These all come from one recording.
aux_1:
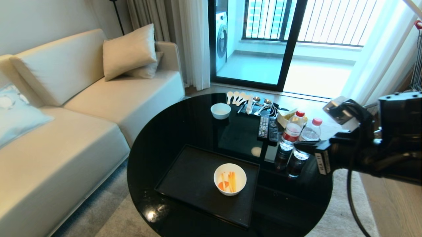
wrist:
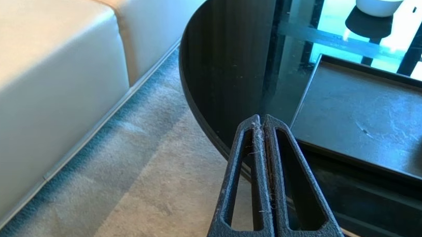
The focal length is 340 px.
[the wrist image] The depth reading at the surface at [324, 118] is 0.54 m.
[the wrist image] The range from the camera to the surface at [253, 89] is 0.60 m.
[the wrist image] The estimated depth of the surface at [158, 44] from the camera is 1.16 m.
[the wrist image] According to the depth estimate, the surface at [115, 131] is 1.16 m from the camera.
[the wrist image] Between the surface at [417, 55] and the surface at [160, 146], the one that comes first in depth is the surface at [417, 55].
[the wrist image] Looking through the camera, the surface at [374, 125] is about 0.53 m away.
